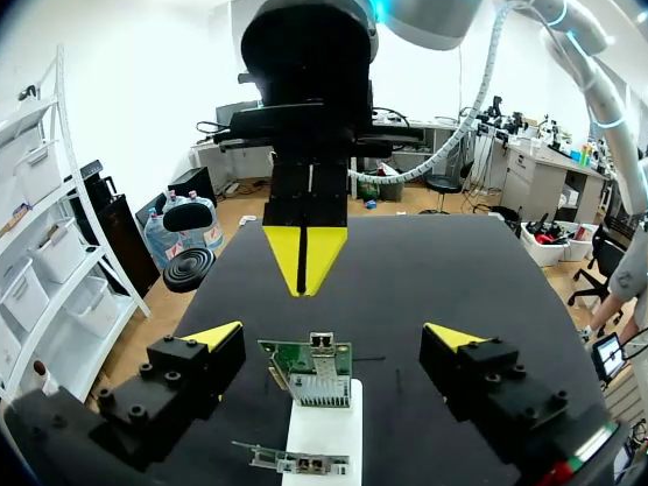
**Question:** Check whether the distance from the camera to point (432, 83) is below 400 cm.
**Answer:** yes

**Question:** Estimate the camera's range to point (134, 126).
**Answer:** 150 cm

**Question:** Could you check if point (388, 33) is closer to the camera than 400 cm?
**Answer:** yes

**Question:** Measure the straight-line distance from point (532, 204) to point (134, 126).
**Answer:** 334 cm

**Question:** What's the camera-distance offset of point (248, 162) beyond point (135, 324)?
**Answer:** 183 cm

**Question:** At what distance from the camera does point (525, 150) appear?
**Answer:** 127 cm

**Question:** Estimate the camera's range to point (532, 204).
**Answer:** 133 cm

